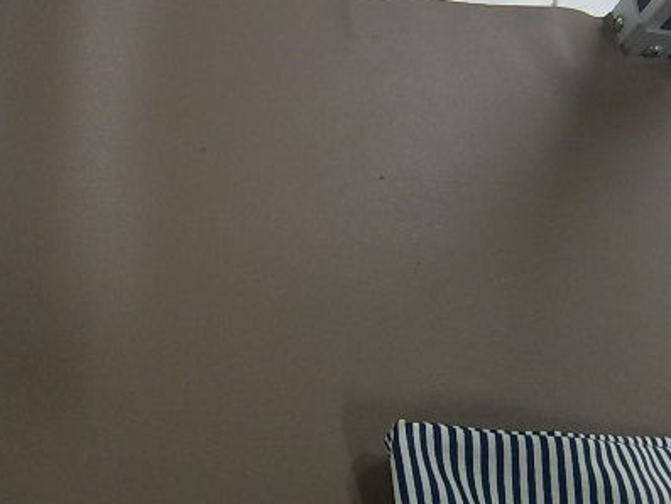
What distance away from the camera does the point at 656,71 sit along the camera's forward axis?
1.559 feet

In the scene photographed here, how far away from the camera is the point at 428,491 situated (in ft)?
1.074

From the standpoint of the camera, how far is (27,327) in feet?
1.063

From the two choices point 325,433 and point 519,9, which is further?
point 519,9

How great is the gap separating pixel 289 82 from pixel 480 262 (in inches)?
5.34

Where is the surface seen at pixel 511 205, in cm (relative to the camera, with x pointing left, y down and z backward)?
(-9.1, -2.4, -40.9)

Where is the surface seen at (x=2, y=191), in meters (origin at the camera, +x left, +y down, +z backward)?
(0.148, -0.027, -0.346)

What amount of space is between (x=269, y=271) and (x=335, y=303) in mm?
34

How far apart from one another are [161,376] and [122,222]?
74 millimetres

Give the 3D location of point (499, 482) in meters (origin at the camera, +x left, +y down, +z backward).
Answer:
(-0.069, 0.098, -0.339)

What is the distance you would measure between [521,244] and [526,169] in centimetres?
4.6

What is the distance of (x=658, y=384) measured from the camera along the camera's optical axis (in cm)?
38.5

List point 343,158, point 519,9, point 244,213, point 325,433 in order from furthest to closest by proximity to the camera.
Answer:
1. point 519,9
2. point 343,158
3. point 244,213
4. point 325,433

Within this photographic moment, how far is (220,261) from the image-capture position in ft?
1.173

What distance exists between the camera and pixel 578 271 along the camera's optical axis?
1.317ft

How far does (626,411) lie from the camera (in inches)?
14.79

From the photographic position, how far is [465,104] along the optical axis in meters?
0.431

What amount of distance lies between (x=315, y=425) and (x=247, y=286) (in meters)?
0.068

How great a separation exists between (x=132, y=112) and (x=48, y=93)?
0.133ft

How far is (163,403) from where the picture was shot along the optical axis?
0.325 m

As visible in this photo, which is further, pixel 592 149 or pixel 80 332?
pixel 592 149

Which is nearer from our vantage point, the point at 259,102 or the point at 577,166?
the point at 259,102

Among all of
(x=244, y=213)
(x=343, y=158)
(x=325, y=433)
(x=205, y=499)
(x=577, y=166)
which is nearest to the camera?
(x=205, y=499)
